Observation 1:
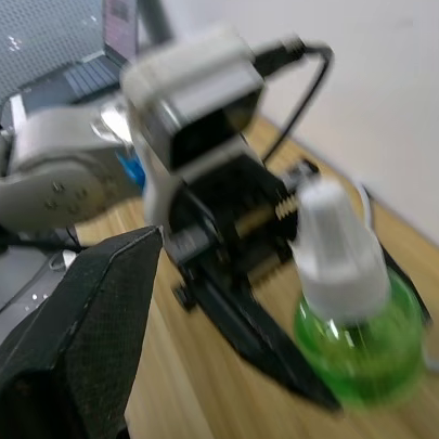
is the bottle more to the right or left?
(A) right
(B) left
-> (A)
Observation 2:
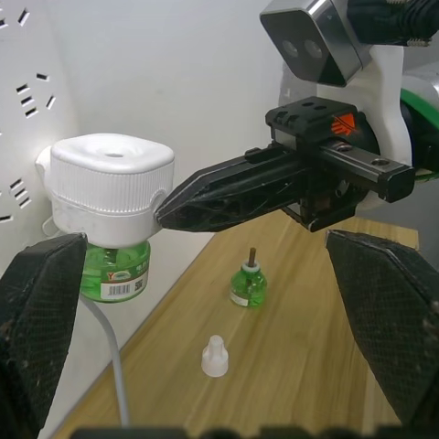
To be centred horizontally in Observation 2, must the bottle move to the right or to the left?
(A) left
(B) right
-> (B)
